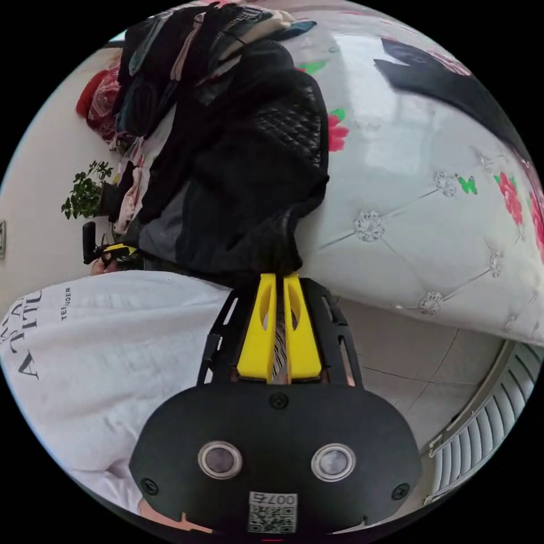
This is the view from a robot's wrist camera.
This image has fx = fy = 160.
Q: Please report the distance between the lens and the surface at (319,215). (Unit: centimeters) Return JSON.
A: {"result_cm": 18.3}
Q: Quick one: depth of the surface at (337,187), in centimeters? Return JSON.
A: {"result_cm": 16.4}
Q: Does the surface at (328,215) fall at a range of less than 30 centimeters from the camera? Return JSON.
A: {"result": true}
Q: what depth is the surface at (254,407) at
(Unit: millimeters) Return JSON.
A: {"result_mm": 42}
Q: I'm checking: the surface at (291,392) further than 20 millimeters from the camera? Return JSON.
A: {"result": true}
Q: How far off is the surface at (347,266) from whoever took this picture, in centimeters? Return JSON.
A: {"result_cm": 17.0}
